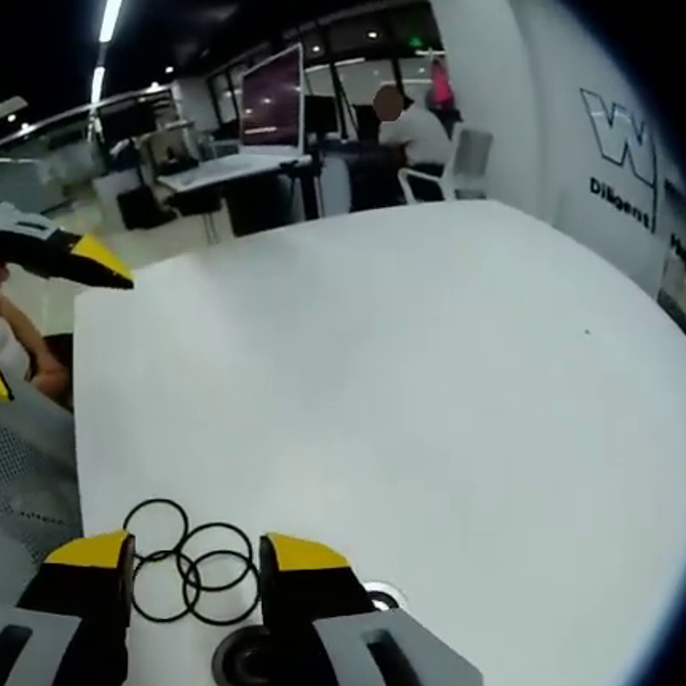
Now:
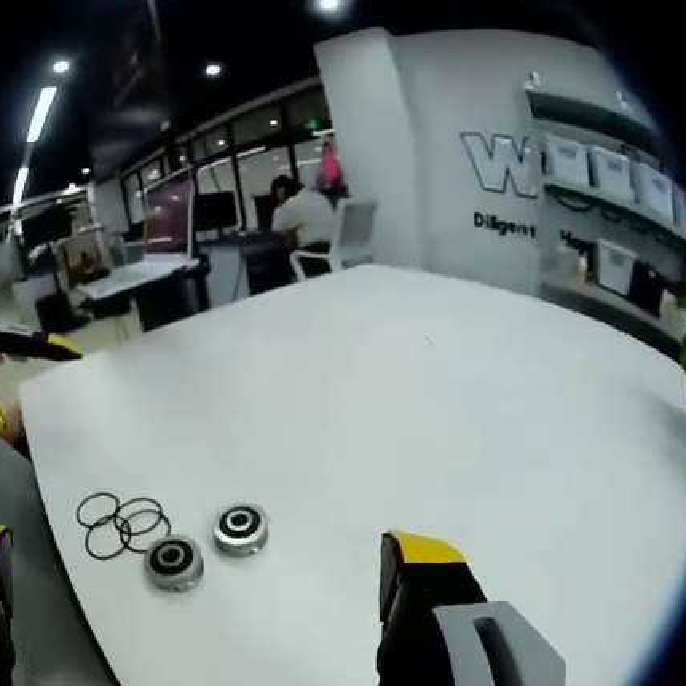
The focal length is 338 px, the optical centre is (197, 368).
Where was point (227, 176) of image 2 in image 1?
[323, 83]
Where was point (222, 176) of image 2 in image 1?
[317, 83]
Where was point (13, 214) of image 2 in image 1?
[92, 113]
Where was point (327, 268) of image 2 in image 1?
[440, 195]
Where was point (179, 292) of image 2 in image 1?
[279, 195]
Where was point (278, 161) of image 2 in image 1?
[379, 76]
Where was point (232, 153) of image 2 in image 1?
[329, 61]
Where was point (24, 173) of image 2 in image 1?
[100, 72]
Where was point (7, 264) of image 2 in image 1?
[88, 160]
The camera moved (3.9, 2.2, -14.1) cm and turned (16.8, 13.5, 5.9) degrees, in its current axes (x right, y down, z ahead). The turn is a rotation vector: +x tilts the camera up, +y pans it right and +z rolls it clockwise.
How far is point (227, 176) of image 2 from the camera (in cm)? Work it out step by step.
In image 1: (323, 83)
Lens distortion: too large to triangulate
Depth by eye ≈ 378.6 cm
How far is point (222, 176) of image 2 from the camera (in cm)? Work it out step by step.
In image 1: (317, 83)
Lens distortion: too large to triangulate
Depth by eye ≈ 383.5 cm
